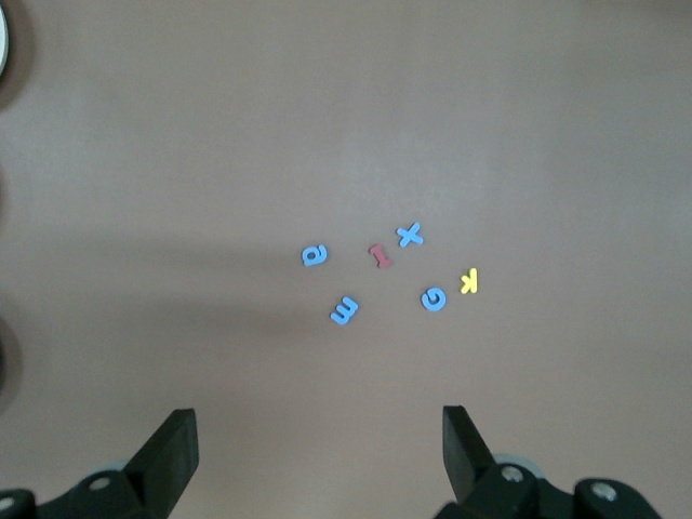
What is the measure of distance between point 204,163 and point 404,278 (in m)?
0.308

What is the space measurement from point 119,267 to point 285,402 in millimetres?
294

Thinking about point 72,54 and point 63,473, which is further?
point 63,473

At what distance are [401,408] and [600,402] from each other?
29.1cm

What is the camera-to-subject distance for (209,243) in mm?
562

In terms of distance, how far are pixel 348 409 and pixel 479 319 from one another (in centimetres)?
22.4

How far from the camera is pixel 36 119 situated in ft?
1.768

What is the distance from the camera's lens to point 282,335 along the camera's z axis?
1.898ft

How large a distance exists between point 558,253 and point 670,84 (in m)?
0.268

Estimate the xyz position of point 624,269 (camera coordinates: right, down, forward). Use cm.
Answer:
(38.7, 1.2, 58.2)

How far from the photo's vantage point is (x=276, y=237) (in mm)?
564

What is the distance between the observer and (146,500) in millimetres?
115

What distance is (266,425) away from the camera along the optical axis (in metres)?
0.592

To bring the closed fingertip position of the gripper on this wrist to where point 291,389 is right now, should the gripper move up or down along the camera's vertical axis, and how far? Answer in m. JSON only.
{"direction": "down", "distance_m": 0.121}

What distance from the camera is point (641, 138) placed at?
563 millimetres

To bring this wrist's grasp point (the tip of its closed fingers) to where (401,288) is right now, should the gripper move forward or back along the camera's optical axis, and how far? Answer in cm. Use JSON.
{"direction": "forward", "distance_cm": 41.3}

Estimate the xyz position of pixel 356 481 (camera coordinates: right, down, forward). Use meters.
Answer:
(0.012, 0.321, 0.605)

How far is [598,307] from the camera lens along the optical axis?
58.7 centimetres

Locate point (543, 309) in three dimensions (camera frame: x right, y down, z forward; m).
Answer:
(0.274, 0.068, 0.585)

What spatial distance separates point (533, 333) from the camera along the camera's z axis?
588 millimetres

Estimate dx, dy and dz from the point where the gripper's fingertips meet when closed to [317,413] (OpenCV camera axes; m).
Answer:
(-0.033, 0.156, 0.428)

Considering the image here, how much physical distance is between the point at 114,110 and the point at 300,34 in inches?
10.31

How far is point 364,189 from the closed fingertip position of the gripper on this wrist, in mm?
428

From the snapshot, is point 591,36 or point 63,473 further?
point 63,473
